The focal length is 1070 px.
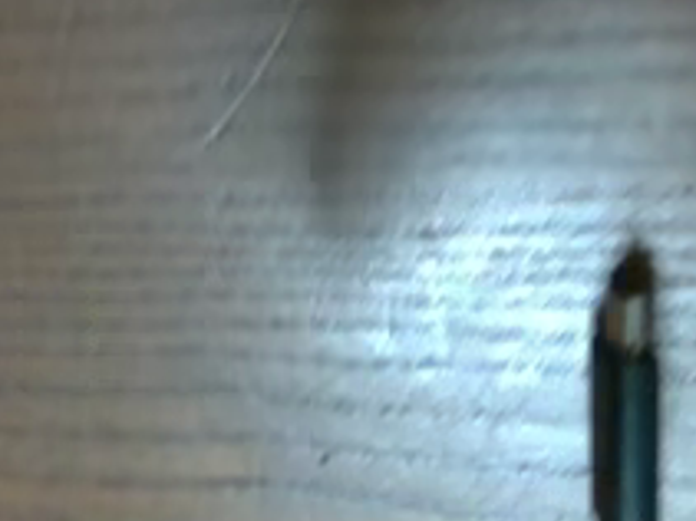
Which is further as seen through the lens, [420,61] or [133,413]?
[133,413]

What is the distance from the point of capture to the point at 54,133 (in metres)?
0.132

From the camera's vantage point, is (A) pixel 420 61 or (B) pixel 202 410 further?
(B) pixel 202 410

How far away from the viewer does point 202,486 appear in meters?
0.154

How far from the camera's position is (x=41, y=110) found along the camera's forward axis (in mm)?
131

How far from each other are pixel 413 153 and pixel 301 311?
0.026m

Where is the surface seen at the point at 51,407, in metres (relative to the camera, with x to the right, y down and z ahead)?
(-0.042, 0.021, 0.153)

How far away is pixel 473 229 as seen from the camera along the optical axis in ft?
0.412

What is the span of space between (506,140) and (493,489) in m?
0.050

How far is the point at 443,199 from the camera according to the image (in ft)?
0.409

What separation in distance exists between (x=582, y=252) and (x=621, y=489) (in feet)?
0.105

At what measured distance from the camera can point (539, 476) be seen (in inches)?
5.51

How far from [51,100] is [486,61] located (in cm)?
5.2

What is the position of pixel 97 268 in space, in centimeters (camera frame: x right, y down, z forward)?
(-3.2, 0.1, 14.0)

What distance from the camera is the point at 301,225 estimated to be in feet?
0.428

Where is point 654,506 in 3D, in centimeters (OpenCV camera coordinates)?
(4.0, 3.2, 13.5)

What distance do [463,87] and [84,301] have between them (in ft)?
0.193

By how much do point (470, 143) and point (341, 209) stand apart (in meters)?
0.018

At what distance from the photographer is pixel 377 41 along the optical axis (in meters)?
0.118

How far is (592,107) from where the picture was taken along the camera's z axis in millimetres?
115
